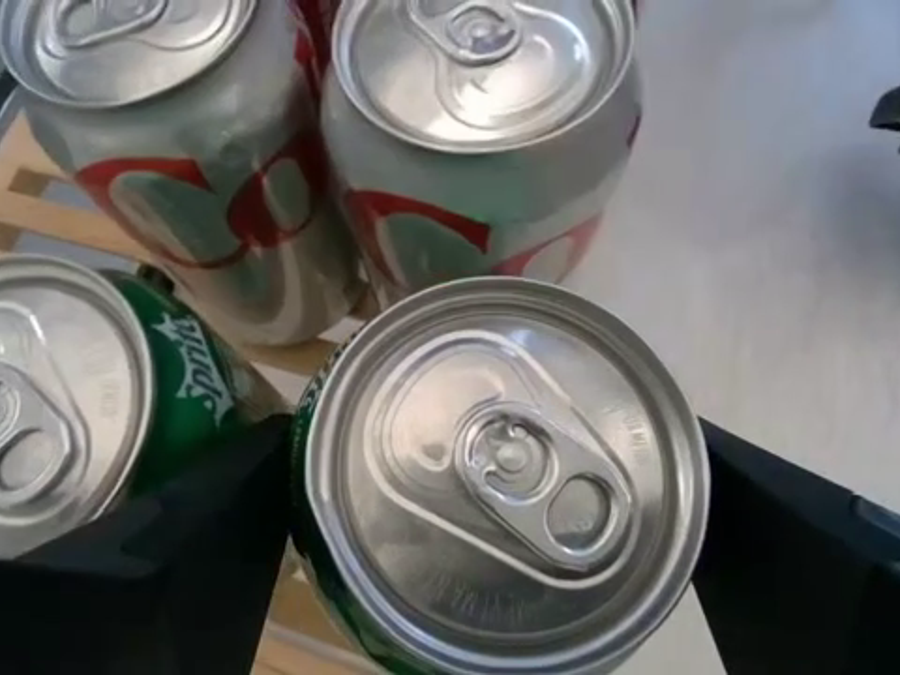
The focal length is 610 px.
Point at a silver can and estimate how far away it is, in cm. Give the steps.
Position in the image: (484, 87)
Endpoints: (330, 150), (629, 150)
Size in the image = 629 - 330 = 299 px
Actual size: about 5.7 cm
Depth = focal length * actual size / size in the image = 610 * 5.7 / 299 = 11.6 cm
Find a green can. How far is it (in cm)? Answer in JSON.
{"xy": [42, 390], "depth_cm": 9.1}
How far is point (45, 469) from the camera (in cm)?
8.6
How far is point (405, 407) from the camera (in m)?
0.083
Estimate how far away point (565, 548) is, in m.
0.077
